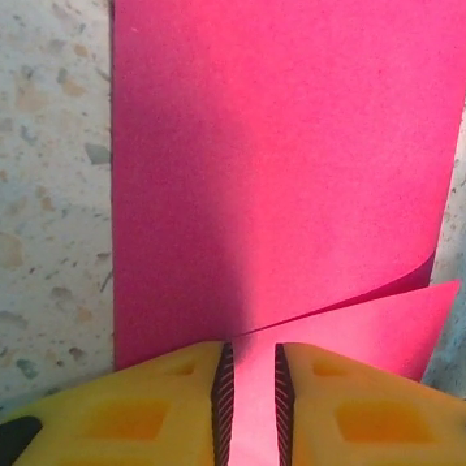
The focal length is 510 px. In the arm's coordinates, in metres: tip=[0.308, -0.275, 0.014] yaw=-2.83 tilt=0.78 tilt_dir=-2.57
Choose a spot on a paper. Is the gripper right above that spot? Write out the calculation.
Paper: pixel (300, 4)
Where the gripper would land: (233, 351)
Offset right in the image: about 0.015 m
Offset up in the image: about 0.063 m
Image right, in the arm's axes = (cos(yaw), sin(yaw)) = (cos(-2.83), sin(-2.83)) = (-0.952, -0.307)
Image up, in the arm's axes = (-sin(yaw), cos(yaw)) = (0.307, -0.952)
Move = offset right * image right + offset up * image up = 0.015 * (-0.952, -0.307) + 0.063 * (0.307, -0.952) = (0.005, -0.065) m
New position = tip + move = (0.308, -0.275) + (0.005, -0.065) = (0.313, -0.340) m
Distance to move = sqrt(0.005^2 + (-0.065)^2) = 0.065 m
Lined up (within 0.02 m)? 0.065 >= 0.02, so no
